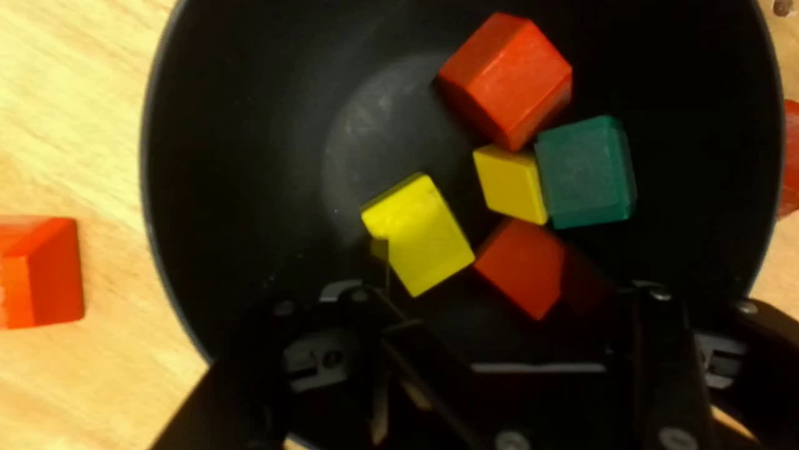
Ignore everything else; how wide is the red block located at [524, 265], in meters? 0.029 m.
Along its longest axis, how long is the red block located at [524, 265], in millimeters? 42 mm.
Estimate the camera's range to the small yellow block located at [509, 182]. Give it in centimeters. 16.2 cm.
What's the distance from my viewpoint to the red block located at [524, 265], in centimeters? 17.1 cm.
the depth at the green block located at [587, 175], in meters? 0.152 m.
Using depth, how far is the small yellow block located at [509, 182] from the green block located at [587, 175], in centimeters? 2.6 cm.
